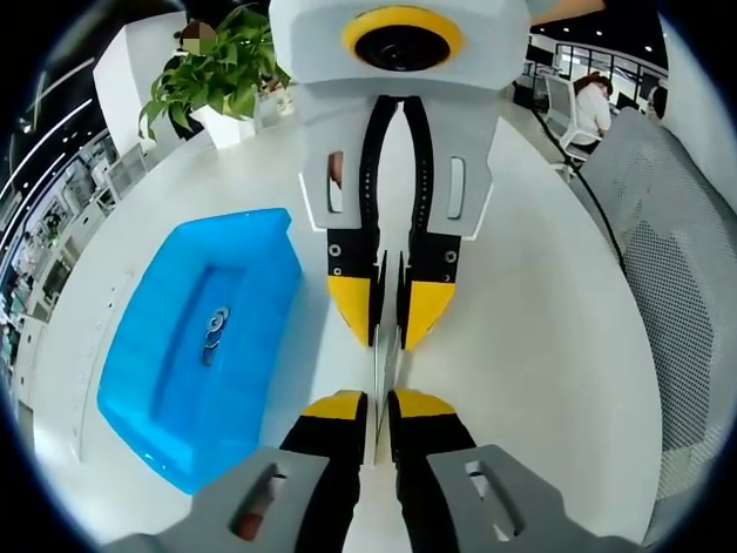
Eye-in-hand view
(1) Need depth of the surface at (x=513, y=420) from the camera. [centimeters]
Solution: about 10.0 cm
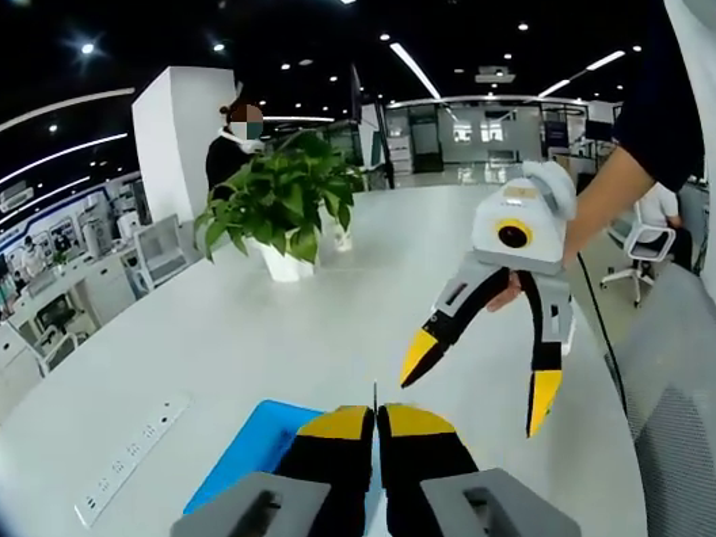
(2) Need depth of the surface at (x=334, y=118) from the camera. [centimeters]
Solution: about 523.1 cm
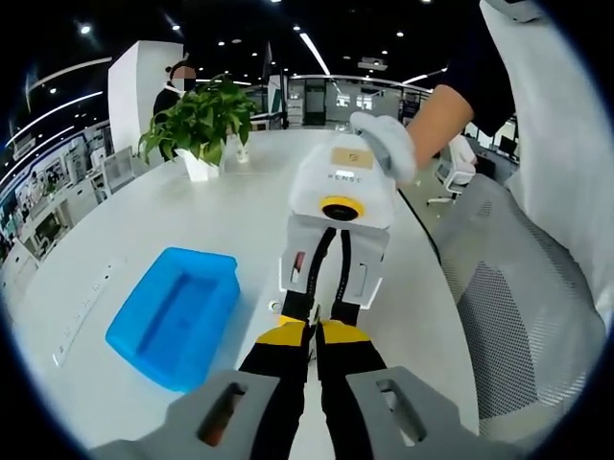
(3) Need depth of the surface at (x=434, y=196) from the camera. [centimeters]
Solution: about 228.0 cm
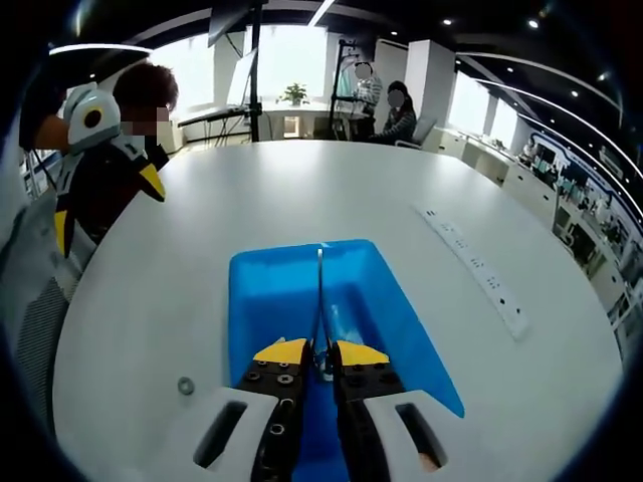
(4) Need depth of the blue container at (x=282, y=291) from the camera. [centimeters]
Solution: about 18.9 cm
